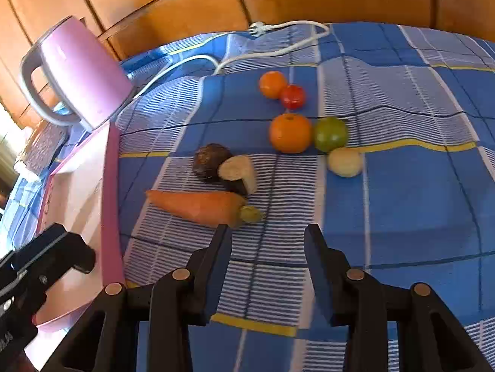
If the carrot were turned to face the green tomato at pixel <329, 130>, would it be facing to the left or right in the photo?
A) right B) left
A
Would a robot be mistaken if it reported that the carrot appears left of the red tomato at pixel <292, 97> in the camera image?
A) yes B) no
B
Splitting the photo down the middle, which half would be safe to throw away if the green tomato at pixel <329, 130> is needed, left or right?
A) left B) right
A
